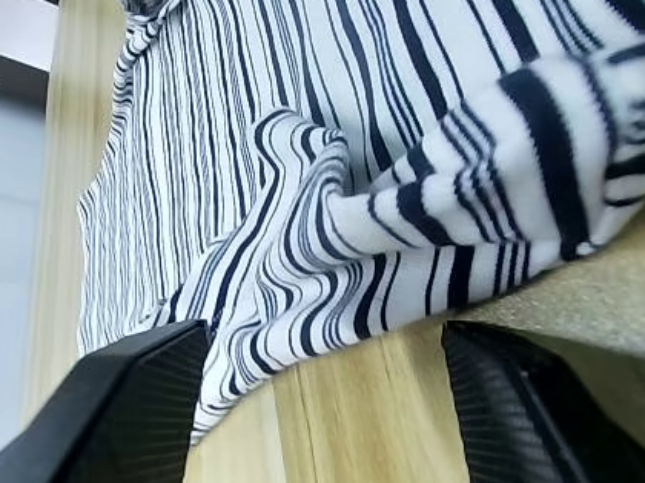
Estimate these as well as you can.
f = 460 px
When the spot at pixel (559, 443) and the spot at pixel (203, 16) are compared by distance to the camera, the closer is the spot at pixel (559, 443).
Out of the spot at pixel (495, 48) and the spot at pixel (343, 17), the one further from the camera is the spot at pixel (343, 17).
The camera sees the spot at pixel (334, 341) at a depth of 4.9 inches.
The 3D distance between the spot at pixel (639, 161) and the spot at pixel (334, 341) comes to 3.1 inches.
